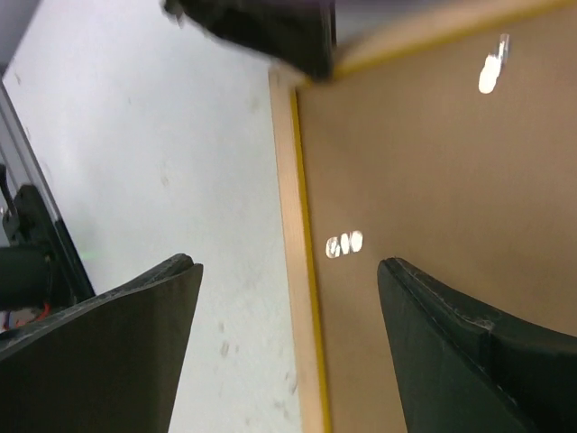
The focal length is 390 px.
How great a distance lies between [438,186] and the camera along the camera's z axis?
0.204 m

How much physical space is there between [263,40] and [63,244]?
31.6cm

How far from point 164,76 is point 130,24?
72 millimetres

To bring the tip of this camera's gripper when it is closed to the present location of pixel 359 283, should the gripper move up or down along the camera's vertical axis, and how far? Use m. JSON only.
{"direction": "down", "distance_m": 0.021}

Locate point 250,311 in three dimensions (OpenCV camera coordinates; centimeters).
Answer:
(-2.7, 6.7, 27.8)

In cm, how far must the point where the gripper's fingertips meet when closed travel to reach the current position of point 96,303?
7.2

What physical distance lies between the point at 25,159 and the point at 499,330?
1.667 feet

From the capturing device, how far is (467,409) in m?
0.076

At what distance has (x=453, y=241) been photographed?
7.86 inches

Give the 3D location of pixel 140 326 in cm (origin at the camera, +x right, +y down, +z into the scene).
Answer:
(-3.6, 2.7, 9.6)

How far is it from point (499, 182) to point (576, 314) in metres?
0.068

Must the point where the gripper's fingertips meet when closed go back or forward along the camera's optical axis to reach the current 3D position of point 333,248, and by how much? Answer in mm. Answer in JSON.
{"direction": "forward", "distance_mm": 86}

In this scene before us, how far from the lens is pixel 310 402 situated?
9.47 inches

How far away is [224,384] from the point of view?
0.290 metres

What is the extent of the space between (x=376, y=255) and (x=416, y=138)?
0.068 m

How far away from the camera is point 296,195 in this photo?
24.0 centimetres

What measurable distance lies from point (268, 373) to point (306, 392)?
1.50 inches

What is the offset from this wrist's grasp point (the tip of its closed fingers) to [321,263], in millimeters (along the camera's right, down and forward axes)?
(21, 11, 90)

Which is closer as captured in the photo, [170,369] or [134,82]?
[170,369]

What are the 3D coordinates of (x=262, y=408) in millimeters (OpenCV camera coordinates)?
(-18, 133, 272)

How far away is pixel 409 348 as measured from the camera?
112 millimetres

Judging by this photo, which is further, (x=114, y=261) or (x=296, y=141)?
(x=114, y=261)

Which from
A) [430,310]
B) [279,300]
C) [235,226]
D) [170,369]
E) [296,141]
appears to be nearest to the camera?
[430,310]

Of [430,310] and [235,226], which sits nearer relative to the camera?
[430,310]

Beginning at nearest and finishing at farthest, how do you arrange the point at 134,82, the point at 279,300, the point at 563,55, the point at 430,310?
the point at 430,310, the point at 563,55, the point at 279,300, the point at 134,82

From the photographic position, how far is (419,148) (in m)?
0.209

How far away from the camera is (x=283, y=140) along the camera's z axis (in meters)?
0.245
